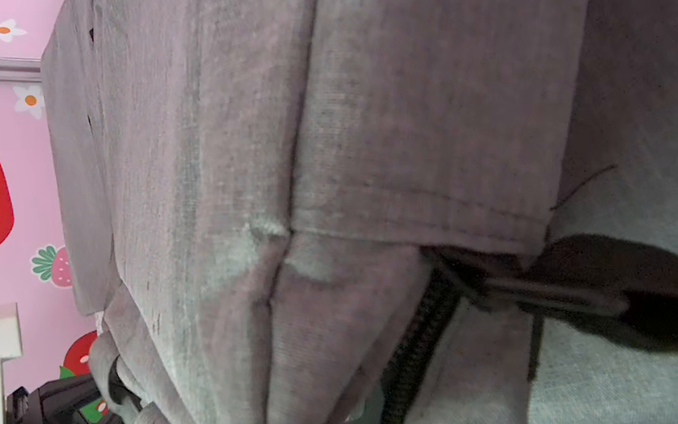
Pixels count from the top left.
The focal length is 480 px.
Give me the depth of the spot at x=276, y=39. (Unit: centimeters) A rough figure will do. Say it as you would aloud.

Eight centimetres.

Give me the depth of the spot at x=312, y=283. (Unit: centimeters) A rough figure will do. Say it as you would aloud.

Eight centimetres.

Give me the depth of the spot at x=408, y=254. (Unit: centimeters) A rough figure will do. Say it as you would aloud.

Eight centimetres.

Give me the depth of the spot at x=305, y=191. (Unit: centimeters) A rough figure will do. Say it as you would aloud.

Eight centimetres.

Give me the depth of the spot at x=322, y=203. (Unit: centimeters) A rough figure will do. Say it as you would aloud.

Eight centimetres.

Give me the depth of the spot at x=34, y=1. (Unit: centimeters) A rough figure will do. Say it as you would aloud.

Sixty-two centimetres.

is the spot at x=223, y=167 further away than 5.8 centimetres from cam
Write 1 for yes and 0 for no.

1

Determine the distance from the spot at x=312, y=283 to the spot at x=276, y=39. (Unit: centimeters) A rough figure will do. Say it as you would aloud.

Four centimetres.

